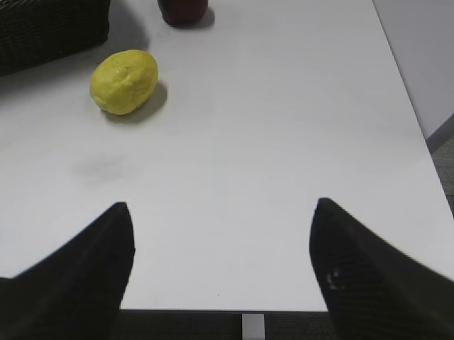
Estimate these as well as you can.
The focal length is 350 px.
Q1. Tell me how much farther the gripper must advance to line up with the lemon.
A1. 30.6cm

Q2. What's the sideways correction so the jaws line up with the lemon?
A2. left by 11.0cm

